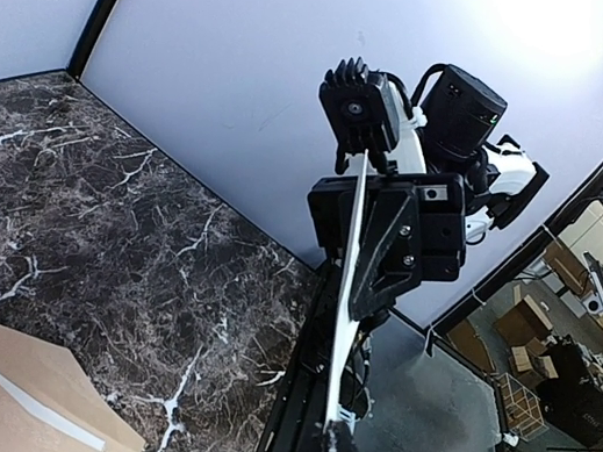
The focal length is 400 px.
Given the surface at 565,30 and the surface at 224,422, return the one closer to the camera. the surface at 224,422
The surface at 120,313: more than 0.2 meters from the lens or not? yes
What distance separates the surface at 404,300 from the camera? about 0.839 meters
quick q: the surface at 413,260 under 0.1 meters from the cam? no
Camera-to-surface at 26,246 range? about 0.407 meters
